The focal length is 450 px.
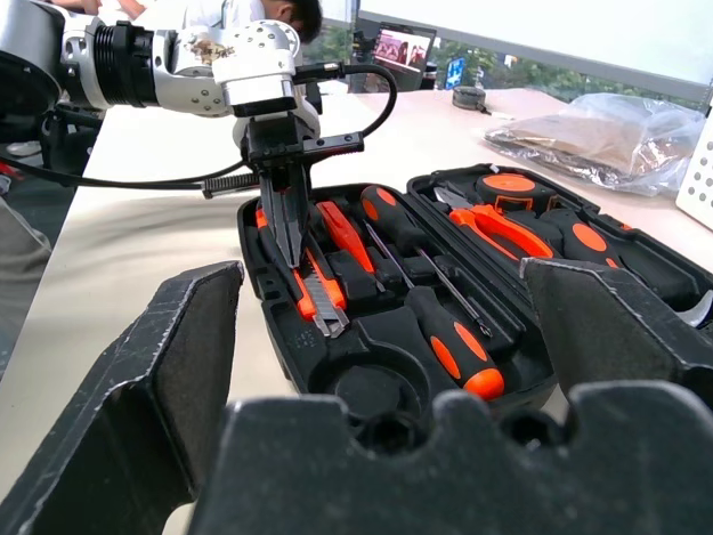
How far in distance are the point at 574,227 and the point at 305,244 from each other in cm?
20.4

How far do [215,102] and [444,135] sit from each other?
37.0 centimetres

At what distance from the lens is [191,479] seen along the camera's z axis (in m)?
0.067

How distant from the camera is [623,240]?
1.106 ft

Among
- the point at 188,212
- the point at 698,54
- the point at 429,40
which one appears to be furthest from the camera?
the point at 429,40

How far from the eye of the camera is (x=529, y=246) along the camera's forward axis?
32.5 centimetres

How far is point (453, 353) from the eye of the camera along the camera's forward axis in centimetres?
23.6

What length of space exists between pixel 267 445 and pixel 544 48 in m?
1.148

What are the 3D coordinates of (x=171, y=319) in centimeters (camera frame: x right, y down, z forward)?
(-2.8, 0.8, 6.7)

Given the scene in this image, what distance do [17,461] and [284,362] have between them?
0.125 metres

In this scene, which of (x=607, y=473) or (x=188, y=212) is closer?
(x=607, y=473)

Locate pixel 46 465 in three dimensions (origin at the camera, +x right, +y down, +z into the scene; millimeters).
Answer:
(-37, 23, 53)

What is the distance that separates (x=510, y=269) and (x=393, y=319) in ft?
0.303

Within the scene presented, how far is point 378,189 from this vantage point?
378mm

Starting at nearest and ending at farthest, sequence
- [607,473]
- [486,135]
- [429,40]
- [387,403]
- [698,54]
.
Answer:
[607,473]
[387,403]
[486,135]
[698,54]
[429,40]

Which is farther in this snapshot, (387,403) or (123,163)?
(123,163)

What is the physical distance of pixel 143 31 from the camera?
313 millimetres

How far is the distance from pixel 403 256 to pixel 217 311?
0.247m

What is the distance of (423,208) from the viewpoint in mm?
370

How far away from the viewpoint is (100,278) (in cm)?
31.0

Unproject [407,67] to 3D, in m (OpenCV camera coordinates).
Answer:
(0.125, -0.487, 1.087)

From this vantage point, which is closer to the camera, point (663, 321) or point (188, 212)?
point (663, 321)

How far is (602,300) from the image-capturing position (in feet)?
0.240
